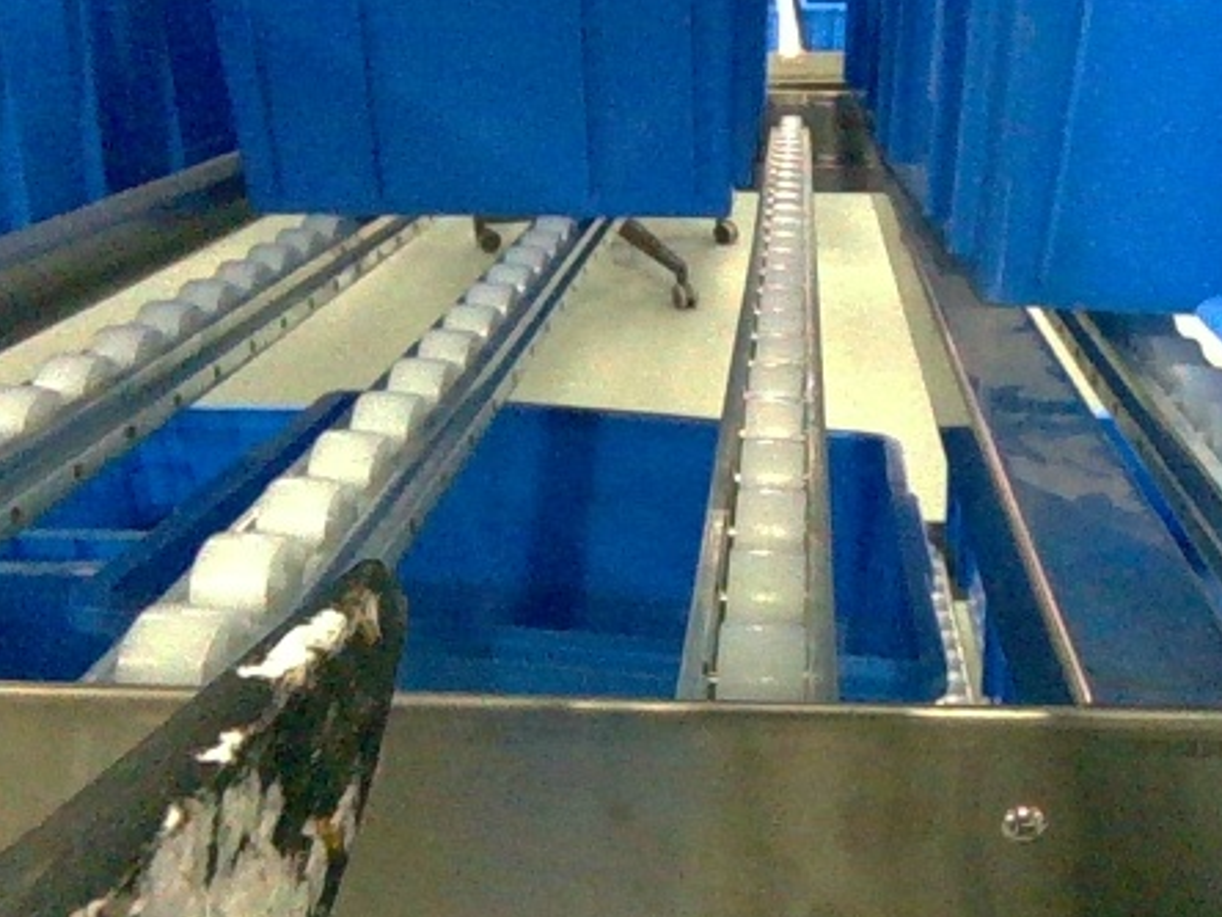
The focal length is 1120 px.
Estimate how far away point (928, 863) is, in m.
0.216
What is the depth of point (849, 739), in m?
0.220
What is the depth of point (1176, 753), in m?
0.215
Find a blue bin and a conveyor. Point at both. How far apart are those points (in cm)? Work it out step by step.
Blue bin: at (576, 72), depth ≈ 67.1 cm
Conveyor: at (1121, 788), depth ≈ 21.5 cm
Offset across the image ≈ 31.1 cm
Depth offset = 67.1 - 21.5 = 45.6 cm
Total distance = √(offset across the image² + depth offset²) = √(31.1² + 45.6²) = 55.2 cm
